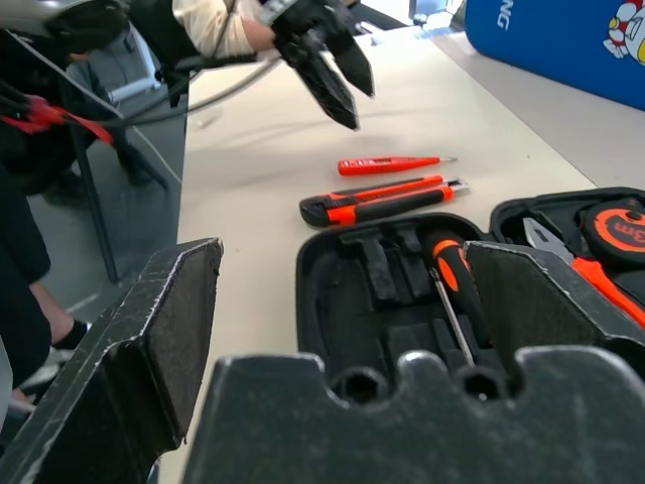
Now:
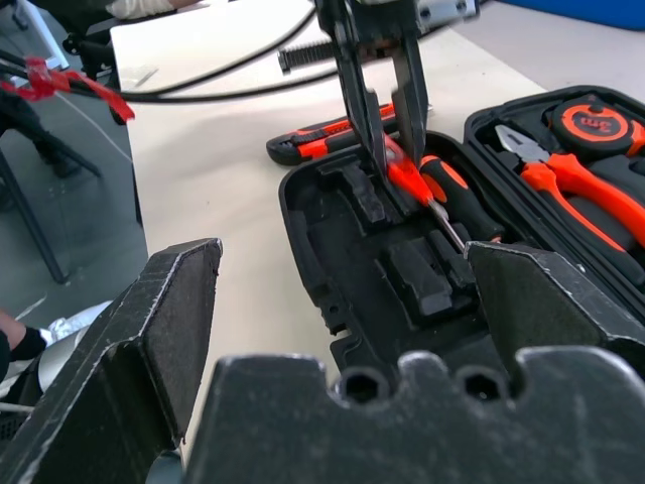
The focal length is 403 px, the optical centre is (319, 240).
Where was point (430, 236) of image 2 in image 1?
[434, 324]
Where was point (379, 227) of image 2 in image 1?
[387, 305]
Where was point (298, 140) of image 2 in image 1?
[329, 204]
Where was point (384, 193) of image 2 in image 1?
[400, 270]
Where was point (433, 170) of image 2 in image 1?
[450, 257]
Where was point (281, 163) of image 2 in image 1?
[311, 224]
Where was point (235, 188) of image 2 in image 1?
[264, 240]
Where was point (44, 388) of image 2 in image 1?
hidden
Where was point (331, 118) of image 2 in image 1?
[365, 185]
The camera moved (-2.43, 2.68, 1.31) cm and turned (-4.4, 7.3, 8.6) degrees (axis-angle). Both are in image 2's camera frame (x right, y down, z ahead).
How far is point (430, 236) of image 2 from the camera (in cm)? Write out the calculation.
Same point in image 1: (434, 324)
Lens distortion: small
Without the rotation = (434, 324) rotated by (4.4, -7.3, -8.6) degrees = (388, 277)
Shift in x = 388 - 430 = -42 px
Pixels from centre = 388 - 319 = 69 px
Depth = (focal length * move right - pixels from centre * move ahead) / shift = (403 * (-2.43) - 69 * 1.31) / (-42) = (-979.29 - 90.39) / (-42) = -1069.68 / (-42) = 25.5 cm
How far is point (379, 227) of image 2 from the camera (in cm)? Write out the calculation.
Same point in image 1: (387, 305)
Lens distortion: small
Without the rotation = (387, 305) rotated by (4.4, -7.3, -8.6) degrees = (341, 266)
Shift in y = 266 - 227 = 39 px
Pixels from centre = 266 - 240 = 26 px
Depth = (focal length * move down - pixels from centre * move ahead) / shift = (403 * 2.68 - 26 * 1.31) / 39 = (1080.04 - 34.06) / 39 = 1045.98 / 39 = 26.8 cm
